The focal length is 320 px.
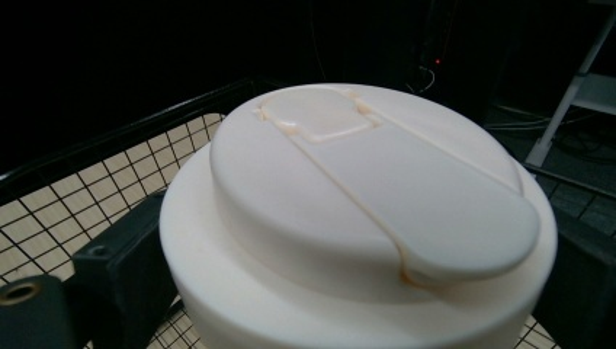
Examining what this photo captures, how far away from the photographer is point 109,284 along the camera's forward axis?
6.1 cm

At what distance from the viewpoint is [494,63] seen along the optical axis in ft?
4.23

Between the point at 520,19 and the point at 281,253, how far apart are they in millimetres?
1452

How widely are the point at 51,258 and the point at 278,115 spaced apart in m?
0.35

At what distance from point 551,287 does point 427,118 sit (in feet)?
0.16

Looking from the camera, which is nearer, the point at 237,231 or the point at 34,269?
the point at 237,231

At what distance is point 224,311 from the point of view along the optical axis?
5.3cm

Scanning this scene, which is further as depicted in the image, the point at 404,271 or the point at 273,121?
the point at 273,121

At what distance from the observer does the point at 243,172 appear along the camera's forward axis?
0.06m

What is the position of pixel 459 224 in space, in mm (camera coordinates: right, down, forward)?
(27, 9, 57)

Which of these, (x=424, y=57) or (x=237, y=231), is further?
(x=424, y=57)

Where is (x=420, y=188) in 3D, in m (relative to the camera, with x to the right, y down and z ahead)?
(0.022, 0.003, 0.063)

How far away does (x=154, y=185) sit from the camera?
0.40 m

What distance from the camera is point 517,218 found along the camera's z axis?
0.192 ft

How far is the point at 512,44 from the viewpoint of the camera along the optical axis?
119.3cm

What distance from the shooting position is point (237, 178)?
2.47 inches

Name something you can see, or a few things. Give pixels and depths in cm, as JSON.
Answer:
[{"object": "white flip-top cap", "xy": [363, 211], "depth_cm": 5.7}]

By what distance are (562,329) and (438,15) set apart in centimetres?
188.1
